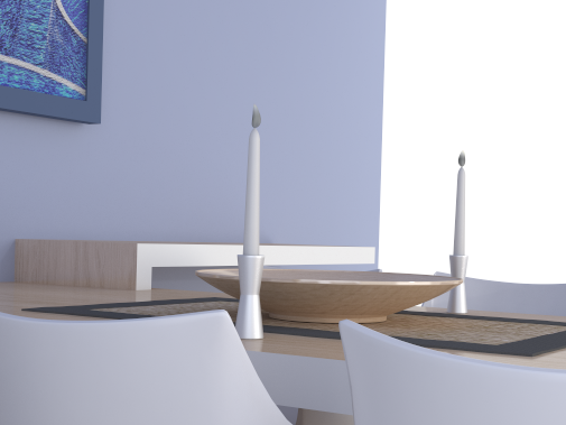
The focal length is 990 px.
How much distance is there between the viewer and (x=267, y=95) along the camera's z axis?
3.90 meters

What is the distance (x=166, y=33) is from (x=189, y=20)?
0.46ft

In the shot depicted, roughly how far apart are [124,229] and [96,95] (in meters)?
0.46

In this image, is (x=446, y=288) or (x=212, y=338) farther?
(x=446, y=288)

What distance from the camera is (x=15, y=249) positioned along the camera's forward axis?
113 inches

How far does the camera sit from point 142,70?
10.8ft

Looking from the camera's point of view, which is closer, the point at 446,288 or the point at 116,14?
the point at 446,288

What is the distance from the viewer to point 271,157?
3.93m

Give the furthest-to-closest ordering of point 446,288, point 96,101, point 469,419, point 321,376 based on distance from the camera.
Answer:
point 96,101, point 446,288, point 321,376, point 469,419

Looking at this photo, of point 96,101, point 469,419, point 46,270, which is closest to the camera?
point 469,419

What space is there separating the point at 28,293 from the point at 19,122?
2.27 ft

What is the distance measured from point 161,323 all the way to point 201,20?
104 inches

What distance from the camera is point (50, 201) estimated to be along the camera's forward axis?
298cm

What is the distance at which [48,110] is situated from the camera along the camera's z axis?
287 cm

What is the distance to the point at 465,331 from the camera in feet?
5.43

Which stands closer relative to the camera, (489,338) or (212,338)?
(212,338)

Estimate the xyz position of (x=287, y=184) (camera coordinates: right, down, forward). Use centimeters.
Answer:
(2, -11, 402)

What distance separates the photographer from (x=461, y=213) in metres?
2.10

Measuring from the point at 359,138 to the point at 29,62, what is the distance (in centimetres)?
199

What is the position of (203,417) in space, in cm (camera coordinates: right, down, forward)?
(-8, 22, 106)

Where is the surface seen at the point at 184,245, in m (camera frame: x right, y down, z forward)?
(-0.27, 0.09, 2.77)

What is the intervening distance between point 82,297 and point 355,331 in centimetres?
143

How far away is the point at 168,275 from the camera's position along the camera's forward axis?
3.42 metres
